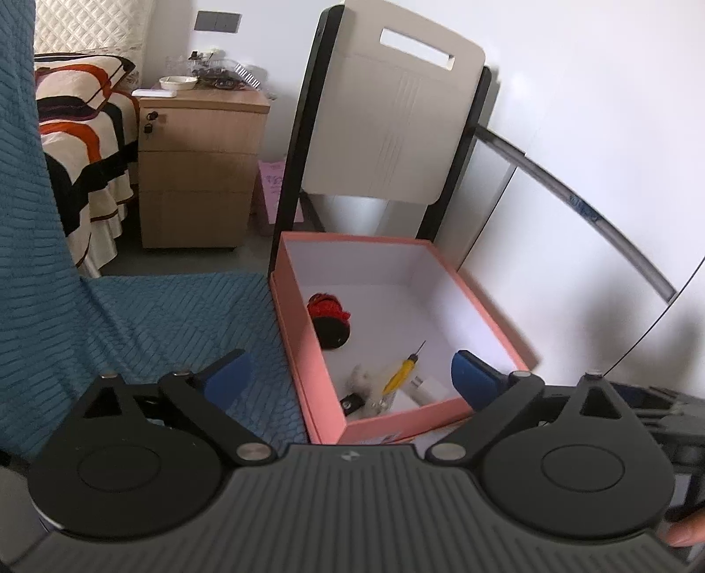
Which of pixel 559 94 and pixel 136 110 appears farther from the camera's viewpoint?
pixel 136 110

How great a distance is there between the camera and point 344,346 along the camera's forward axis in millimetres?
530

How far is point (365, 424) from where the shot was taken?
307 millimetres

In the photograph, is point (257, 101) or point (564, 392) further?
point (257, 101)

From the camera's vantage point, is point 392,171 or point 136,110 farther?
point 136,110

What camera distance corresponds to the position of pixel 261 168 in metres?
1.32

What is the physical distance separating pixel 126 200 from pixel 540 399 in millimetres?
1062

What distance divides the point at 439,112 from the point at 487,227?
0.23 metres

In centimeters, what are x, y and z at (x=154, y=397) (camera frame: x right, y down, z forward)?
(-5.8, 3.5, 7.7)

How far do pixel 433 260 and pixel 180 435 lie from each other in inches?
23.74

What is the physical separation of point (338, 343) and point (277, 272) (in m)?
0.15

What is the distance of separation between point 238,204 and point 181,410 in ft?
3.65

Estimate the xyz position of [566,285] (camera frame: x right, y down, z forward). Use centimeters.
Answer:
(33.1, 1.6, 43.7)

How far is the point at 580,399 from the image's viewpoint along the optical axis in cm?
7.0

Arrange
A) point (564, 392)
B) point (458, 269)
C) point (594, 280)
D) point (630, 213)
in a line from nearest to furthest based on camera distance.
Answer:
point (564, 392) → point (630, 213) → point (594, 280) → point (458, 269)

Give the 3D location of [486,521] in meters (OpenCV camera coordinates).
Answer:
(0.022, 0.040, 0.039)

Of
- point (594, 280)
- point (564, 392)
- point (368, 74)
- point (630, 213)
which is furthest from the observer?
point (368, 74)

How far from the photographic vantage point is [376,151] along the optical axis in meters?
0.53

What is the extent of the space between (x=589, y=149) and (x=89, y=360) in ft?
2.67

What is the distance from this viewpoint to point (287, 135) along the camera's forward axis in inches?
54.11

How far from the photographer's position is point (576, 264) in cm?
41.7

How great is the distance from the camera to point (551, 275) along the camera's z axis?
460mm

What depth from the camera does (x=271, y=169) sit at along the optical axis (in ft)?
4.43
